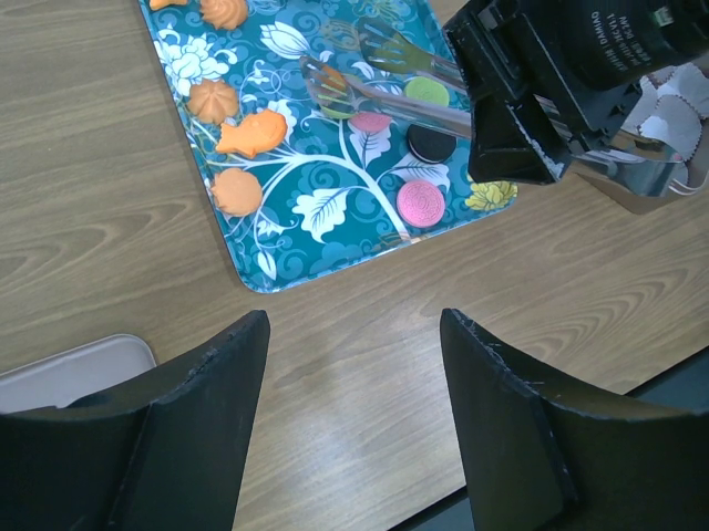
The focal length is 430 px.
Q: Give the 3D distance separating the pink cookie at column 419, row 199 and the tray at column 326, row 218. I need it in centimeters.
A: I'd say 8.5 centimeters.
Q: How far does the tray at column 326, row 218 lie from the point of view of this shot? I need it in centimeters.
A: The depth is 36.8 centimeters.
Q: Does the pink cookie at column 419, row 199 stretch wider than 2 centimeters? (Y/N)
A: Y
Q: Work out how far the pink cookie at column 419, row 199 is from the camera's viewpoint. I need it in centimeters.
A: The depth is 38.4 centimeters.
